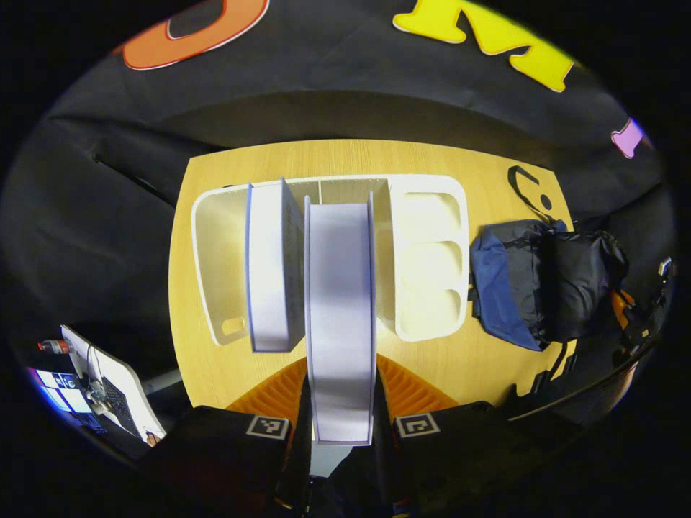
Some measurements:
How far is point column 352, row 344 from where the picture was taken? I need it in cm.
The depth is 11.5 centimeters.
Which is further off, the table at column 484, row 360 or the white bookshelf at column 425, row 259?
The table.
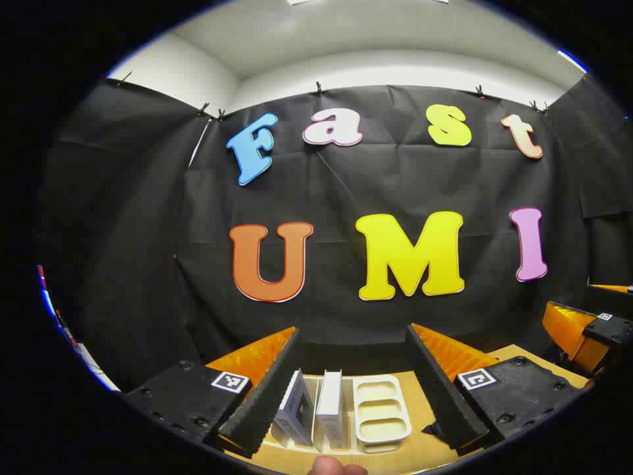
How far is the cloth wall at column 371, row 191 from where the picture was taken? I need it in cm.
The depth is 63.7 centimeters.
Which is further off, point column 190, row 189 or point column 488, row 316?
Point column 190, row 189.
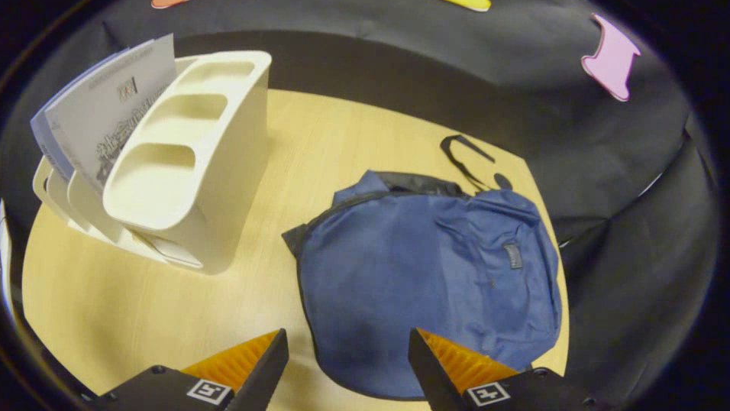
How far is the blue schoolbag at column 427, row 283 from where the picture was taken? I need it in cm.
The depth is 29.1 centimeters.
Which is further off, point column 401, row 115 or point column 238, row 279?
Point column 401, row 115.
